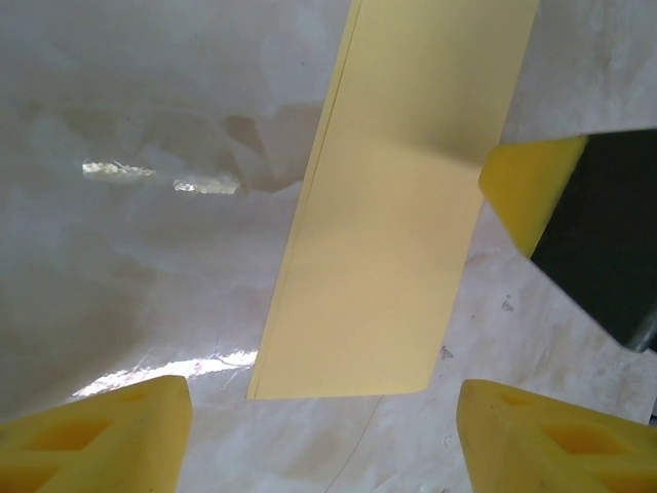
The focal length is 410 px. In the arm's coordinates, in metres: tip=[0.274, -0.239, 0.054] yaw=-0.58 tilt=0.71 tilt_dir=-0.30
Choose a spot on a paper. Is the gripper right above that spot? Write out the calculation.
Paper: pixel (418, 100)
Going straight down, the gripper lands at: (241, 333)
Offset right in the picture ≈ 0.074 m
Offset up in the picture ≈ 0.071 m
Picture right, in the arm's axes = (cos(yaw), sin(yaw)) = (cos(-0.58), sin(-0.58)) = (0.836, -0.548)
Picture up, in the arm's axes = (-sin(yaw), cos(yaw)) = (0.548, 0.836)
Move = offset right × picture right + offset up × picture up = 0.074 × (0.836, -0.548) + 0.071 × (0.548, 0.836) = (0.101, 0.019) m
New position = tip + move = (0.274, -0.239) + (0.101, 0.019) = (0.375, -0.220) m
Distance to move = √(0.101² + 0.019²) = 0.103 m
Lined up (within 0.02 m)? 0.103 ≥ 0.02, so no
